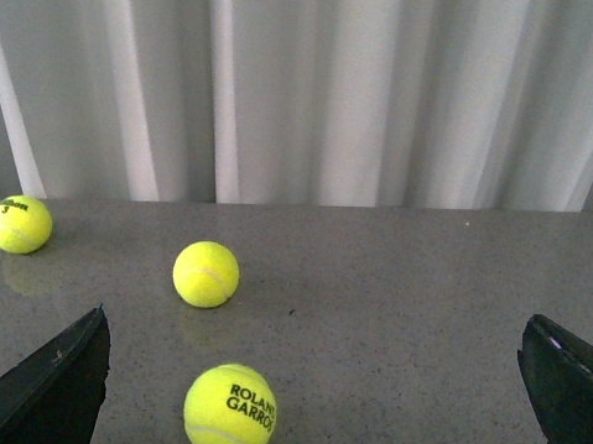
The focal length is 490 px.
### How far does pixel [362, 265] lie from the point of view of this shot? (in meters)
0.60 m.

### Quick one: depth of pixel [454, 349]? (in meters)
0.49 m.

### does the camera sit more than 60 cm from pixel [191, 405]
Nope.

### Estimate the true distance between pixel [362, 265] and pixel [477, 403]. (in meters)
0.21 m.

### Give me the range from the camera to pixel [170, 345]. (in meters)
0.46 m.

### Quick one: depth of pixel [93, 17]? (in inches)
24 in.

